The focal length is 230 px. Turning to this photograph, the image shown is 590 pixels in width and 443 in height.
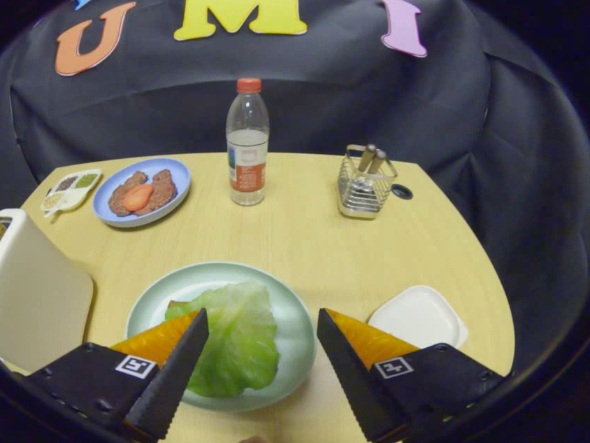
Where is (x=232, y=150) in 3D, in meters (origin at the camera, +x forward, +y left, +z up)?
(0.304, 0.089, 0.119)

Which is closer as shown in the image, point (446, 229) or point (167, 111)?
point (446, 229)

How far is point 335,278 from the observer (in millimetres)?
297

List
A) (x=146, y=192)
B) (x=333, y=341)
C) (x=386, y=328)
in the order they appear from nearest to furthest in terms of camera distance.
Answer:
(x=333, y=341)
(x=386, y=328)
(x=146, y=192)

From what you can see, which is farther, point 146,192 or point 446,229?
point 446,229

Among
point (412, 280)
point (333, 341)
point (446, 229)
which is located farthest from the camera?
point (446, 229)

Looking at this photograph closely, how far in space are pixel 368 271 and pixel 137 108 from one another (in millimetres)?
741

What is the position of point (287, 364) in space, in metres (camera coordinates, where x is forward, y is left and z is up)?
(0.186, 0.002, -0.169)

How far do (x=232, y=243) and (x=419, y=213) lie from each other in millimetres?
378

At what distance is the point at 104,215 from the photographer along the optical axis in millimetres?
291

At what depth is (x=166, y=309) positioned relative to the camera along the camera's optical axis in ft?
0.69

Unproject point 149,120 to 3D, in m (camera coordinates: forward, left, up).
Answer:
(0.495, 0.419, 0.344)

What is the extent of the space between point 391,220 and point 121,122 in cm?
78.4

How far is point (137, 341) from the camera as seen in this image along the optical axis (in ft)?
0.26

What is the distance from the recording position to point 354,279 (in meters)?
0.30

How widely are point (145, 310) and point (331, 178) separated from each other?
439 mm

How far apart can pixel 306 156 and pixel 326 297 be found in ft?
1.34

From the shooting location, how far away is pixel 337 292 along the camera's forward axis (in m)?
0.28

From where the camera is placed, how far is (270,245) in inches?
12.89

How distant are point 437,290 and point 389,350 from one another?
0.903ft

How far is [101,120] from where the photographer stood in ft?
1.39

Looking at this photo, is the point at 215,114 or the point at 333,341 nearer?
the point at 333,341

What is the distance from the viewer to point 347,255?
0.33 m
